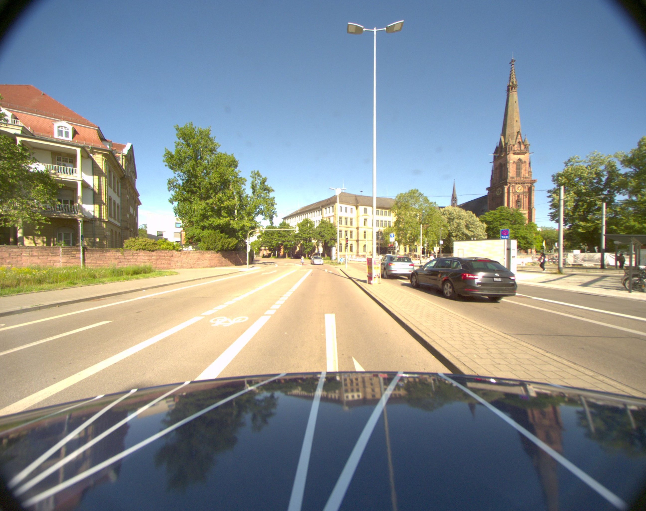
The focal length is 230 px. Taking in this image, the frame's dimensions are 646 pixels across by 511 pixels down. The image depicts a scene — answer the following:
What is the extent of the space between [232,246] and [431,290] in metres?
28.5

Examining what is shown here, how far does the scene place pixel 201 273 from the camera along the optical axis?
861 inches

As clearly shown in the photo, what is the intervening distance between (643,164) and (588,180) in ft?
21.6

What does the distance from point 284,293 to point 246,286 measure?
3855 mm

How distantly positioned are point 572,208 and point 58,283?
66516mm

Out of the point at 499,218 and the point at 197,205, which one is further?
the point at 499,218

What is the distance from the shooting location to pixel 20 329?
5826 mm

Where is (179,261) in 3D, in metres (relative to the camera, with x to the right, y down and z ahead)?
(-16.83, 0.44, 26.42)

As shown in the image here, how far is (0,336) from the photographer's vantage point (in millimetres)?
5326

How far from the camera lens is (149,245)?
78.5ft

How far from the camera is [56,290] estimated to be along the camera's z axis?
415 inches

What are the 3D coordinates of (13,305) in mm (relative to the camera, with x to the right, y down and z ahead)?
(-11016, 1667, 8048)

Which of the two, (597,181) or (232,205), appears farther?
(597,181)

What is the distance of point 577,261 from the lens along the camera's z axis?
31.7 meters

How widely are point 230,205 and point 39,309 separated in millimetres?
26124

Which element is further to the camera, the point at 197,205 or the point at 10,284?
the point at 197,205

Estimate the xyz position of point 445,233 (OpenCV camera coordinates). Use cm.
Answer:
(3776, -761, 7032)

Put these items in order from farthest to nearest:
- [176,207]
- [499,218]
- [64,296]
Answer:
[499,218] → [176,207] → [64,296]

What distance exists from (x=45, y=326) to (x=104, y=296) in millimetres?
4487

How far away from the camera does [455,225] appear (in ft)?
217

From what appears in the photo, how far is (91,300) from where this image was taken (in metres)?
9.14

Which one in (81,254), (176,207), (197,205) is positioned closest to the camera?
(81,254)

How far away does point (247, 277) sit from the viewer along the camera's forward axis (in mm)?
18898
